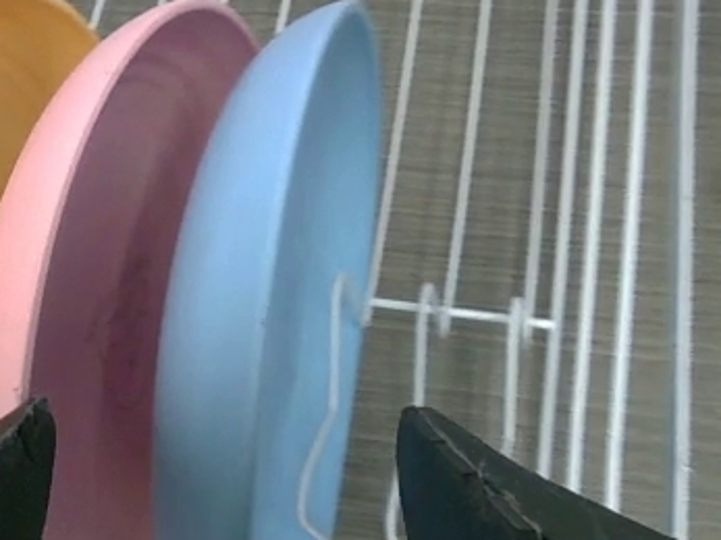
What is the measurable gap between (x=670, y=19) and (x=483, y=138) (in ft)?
0.350

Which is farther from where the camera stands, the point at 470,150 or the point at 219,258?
the point at 470,150

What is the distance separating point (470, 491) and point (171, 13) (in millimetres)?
137

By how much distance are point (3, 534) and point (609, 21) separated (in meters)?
0.349

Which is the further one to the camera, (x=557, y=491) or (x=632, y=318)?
(x=632, y=318)

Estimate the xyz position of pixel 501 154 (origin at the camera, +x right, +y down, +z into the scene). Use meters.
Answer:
(0.061, -0.050, 0.378)

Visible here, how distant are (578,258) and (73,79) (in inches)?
9.73

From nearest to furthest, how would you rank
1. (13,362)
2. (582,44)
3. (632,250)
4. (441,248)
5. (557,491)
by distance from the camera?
1. (557,491)
2. (13,362)
3. (632,250)
4. (441,248)
5. (582,44)

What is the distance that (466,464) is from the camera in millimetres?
113

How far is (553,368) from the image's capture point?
0.337 metres

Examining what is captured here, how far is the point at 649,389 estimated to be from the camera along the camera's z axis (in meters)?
0.339

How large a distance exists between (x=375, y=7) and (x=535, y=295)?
0.532ft

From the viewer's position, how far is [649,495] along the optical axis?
0.324m

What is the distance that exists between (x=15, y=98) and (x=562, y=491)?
0.690ft

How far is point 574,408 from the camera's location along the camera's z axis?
33.3 centimetres

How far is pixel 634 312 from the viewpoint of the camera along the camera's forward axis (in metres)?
0.351

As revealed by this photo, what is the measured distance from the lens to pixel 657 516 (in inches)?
12.64

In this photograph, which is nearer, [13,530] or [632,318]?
[13,530]

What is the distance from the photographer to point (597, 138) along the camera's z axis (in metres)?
0.366

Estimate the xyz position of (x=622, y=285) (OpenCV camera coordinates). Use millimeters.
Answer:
(104, 7, 346)

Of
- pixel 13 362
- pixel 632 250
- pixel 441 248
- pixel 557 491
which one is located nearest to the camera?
pixel 557 491

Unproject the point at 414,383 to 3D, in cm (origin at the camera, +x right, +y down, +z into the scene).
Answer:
(2.1, 4.7, 33.8)

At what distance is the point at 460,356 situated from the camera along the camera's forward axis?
34.3 centimetres
